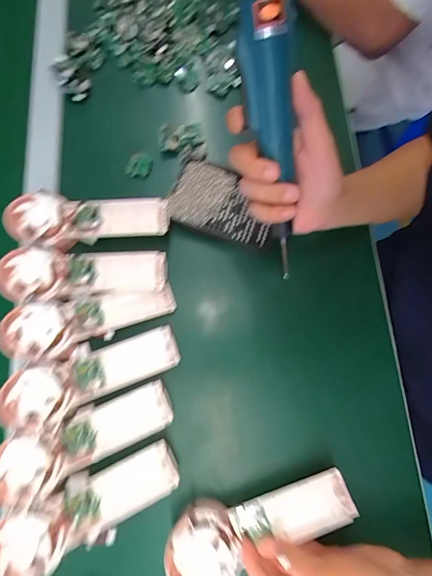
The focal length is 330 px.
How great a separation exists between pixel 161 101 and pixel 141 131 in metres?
0.06

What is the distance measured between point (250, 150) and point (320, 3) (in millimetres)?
327

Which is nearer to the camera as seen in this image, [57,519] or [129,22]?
[57,519]

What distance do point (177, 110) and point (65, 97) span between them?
0.514ft

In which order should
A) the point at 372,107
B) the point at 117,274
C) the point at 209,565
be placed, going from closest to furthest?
the point at 209,565, the point at 117,274, the point at 372,107

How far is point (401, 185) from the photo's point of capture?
14.10 inches

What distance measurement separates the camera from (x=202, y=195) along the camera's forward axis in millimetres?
409

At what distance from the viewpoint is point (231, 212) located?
41.3 cm

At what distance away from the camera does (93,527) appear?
0.32 metres

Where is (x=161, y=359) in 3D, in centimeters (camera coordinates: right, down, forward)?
(-5.9, 7.7, 35.9)

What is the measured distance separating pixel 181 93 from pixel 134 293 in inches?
11.97

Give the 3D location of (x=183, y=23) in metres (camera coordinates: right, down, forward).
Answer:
(-0.047, -0.377, 0.470)

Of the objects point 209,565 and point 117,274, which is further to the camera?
point 117,274

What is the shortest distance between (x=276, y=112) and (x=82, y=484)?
1.263ft

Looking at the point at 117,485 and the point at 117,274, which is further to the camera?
the point at 117,274

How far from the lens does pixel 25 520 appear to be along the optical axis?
307 millimetres

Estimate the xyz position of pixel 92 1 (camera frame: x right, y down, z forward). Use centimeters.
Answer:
(-18.5, -43.0, 49.4)

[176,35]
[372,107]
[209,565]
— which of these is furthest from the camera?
[372,107]

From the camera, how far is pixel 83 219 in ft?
1.28

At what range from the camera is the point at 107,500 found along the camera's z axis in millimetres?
319

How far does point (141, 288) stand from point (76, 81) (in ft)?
1.06

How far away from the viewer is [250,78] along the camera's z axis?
0.879 feet

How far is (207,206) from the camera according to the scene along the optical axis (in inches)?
16.13
